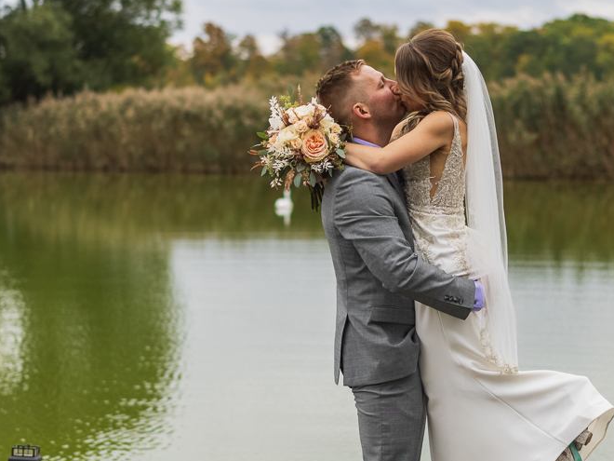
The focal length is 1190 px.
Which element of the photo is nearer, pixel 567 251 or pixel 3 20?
pixel 567 251

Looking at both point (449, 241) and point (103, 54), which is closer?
point (449, 241)

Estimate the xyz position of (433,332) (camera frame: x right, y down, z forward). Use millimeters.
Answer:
(351, 282, 3290)

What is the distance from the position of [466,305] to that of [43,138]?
1094 inches

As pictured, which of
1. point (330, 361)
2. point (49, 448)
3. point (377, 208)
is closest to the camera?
point (377, 208)

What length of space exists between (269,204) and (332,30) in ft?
148

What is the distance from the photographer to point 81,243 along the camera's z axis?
1480 centimetres

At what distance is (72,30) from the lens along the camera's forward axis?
114 feet

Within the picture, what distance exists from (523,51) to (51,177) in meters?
27.8

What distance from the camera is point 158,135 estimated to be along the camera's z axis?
28.6 meters

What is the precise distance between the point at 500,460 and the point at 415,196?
780 mm

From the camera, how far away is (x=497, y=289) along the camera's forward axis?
3317 millimetres

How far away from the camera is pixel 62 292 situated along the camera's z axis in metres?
11.1

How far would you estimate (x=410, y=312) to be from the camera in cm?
329

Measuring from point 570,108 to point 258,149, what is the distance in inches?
890

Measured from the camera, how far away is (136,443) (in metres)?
6.30

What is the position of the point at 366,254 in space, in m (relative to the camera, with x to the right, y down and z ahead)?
(0.16, 0.06, 3.15)

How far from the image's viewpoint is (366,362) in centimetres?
324

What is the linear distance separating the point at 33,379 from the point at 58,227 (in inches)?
356

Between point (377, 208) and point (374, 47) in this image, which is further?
point (374, 47)

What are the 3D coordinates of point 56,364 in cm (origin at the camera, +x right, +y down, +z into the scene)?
(-167, 90, 810)

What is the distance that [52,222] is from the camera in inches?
678

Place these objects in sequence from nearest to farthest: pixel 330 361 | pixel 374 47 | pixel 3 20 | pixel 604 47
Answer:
pixel 330 361 → pixel 3 20 → pixel 604 47 → pixel 374 47
